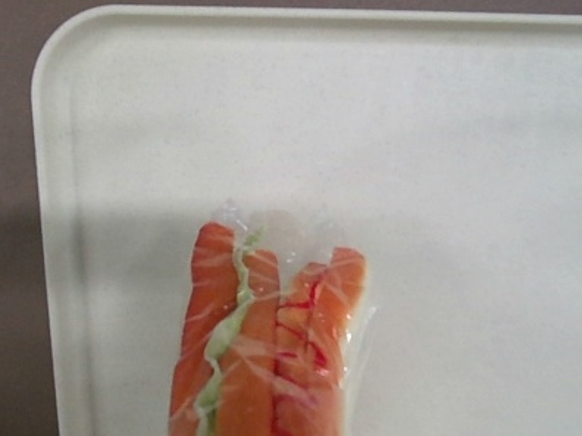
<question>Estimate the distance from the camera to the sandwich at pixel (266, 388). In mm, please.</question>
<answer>115 mm</answer>
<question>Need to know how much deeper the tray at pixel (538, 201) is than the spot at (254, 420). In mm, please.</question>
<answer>131 mm</answer>
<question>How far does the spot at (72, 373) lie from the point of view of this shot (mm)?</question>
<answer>243 mm</answer>
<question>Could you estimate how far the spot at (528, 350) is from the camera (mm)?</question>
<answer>247 mm</answer>
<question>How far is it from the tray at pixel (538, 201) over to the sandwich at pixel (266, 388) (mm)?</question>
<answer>172 mm</answer>
